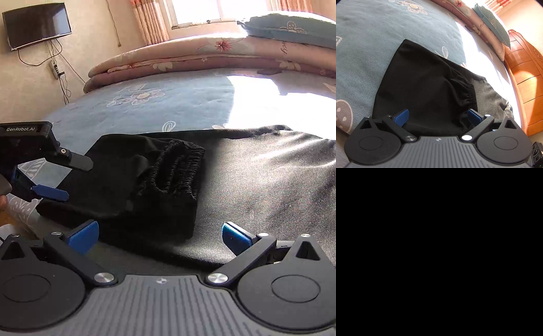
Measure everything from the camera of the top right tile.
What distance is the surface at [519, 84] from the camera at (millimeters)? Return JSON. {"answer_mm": 848}
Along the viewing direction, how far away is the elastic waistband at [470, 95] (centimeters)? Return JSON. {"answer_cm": 23.8}
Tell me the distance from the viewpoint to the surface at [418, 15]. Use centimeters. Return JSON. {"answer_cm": 34.6}
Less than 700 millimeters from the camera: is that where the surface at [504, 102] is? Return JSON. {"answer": true}
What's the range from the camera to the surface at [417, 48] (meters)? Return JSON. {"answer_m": 0.220}
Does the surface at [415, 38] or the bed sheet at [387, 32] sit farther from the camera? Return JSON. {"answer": "surface at [415, 38]"}
